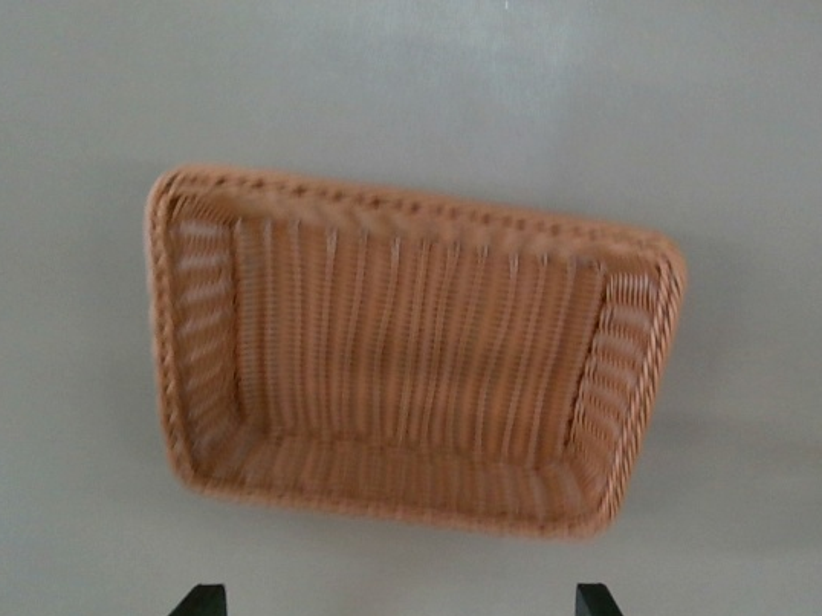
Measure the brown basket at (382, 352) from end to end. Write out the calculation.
Real size: about 33.9 cm
Edge pixels: (153, 320), (653, 393)
Size in pixels = sqrt((653 - 153)^2 + (393 - 320)^2) = 505 px
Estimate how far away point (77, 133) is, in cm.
40.3
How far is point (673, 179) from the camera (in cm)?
41.2
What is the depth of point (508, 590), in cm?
56.8
